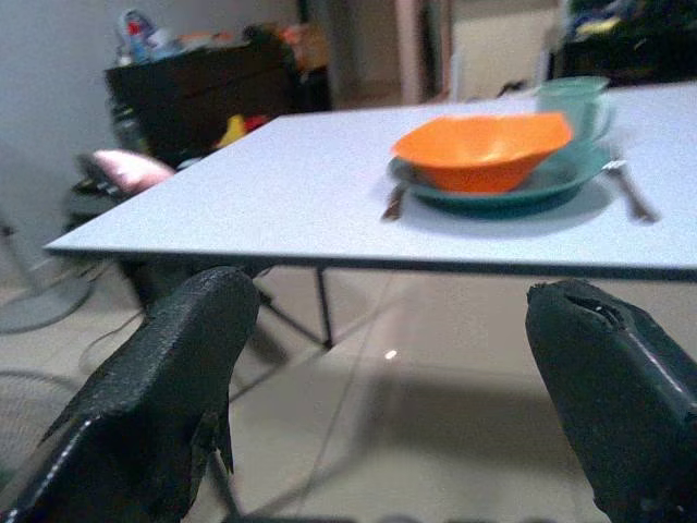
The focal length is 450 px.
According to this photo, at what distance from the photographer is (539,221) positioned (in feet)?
1.332

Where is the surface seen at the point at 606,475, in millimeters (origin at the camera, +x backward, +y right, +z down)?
(-71, 40, 34)

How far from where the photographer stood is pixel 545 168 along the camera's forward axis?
475 millimetres

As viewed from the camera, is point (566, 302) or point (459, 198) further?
point (459, 198)

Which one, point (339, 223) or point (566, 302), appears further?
point (339, 223)

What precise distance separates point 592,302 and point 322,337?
127.4 centimetres

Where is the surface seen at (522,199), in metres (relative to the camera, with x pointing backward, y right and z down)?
(-0.416, 0.159, -0.057)

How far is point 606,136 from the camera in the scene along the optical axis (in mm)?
566

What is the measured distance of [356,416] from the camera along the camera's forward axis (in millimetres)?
1066

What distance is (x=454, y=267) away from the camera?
1.214 feet

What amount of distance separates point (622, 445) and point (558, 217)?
14.96 inches

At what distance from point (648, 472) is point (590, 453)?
0.047ft

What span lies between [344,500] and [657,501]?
0.949 meters

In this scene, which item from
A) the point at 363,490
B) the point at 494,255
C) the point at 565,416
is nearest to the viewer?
the point at 565,416

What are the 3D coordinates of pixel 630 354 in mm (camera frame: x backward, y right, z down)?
(-66, 41, 14)

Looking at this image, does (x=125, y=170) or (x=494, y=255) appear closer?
(x=494, y=255)

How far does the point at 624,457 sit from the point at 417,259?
1.039 ft

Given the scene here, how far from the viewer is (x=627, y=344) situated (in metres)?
0.067

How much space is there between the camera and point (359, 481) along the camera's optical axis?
0.923 metres

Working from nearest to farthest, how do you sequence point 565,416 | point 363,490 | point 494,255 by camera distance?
point 565,416 < point 494,255 < point 363,490

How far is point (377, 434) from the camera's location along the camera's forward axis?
101.8cm

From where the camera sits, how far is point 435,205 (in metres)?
0.461

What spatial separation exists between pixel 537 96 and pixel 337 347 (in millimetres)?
899
